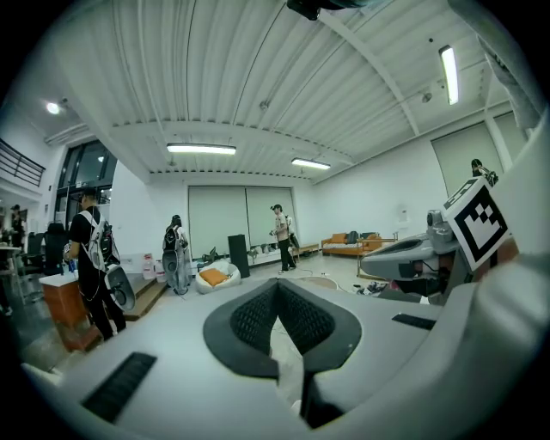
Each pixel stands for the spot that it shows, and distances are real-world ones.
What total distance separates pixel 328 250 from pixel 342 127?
11.275 feet

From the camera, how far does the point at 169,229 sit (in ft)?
7.289

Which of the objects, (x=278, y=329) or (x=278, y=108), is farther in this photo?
(x=278, y=108)

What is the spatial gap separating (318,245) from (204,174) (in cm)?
428.6

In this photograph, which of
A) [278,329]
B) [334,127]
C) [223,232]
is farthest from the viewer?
[223,232]

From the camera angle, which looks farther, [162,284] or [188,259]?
[188,259]

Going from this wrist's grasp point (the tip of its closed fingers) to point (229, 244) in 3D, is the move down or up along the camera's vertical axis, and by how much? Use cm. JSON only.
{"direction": "down", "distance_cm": 61.9}

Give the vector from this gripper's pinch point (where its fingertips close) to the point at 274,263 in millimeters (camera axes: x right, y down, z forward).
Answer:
(-45, 1491, 3989)

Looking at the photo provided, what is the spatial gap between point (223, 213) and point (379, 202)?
449.9 cm

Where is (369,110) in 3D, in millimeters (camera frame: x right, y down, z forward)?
(1650, -1874, 1610)

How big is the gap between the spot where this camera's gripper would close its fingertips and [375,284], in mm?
2275

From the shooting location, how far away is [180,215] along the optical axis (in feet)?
10.176

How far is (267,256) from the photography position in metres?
4.065

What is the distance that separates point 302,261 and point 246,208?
2.455 meters

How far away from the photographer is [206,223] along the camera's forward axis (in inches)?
139.93

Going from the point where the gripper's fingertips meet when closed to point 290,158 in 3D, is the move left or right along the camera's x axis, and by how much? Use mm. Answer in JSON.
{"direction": "right", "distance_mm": 404}

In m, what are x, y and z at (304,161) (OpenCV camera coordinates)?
(0.662, -1.263, 2.809)

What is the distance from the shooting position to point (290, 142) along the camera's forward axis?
7.967 feet

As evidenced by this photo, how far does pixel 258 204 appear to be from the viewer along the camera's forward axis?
433.4 centimetres

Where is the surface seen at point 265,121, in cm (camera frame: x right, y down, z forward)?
(-16.8, -163.6, 195.3)

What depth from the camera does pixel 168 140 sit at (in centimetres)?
182.3

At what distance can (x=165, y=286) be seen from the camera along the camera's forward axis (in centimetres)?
216.1

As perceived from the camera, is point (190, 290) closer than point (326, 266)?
Yes

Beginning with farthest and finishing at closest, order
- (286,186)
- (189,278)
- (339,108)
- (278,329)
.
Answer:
1. (286,186)
2. (189,278)
3. (339,108)
4. (278,329)

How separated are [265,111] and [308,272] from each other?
3.296m

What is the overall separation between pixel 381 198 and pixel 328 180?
200.3 centimetres

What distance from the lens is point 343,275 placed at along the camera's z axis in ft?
7.539
